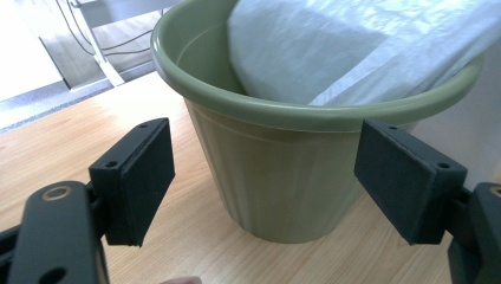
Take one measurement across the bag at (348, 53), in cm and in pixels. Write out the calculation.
Real size ≈ 18.5 cm
Edge pixels: (231, 53), (480, 53)
Apparent size = 480 − 231 = 249 px
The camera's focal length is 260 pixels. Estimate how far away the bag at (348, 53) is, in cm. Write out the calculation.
Depth = focal length × real size / apparent size = 260 × 18.5 / 249 = 19.3 cm
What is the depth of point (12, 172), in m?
0.345
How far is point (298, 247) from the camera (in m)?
0.265
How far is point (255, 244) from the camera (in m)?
0.269
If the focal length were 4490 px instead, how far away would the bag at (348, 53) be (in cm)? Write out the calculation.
Depth = focal length × real size / apparent size = 4490 × 18.5 / 249 = 333.6 cm
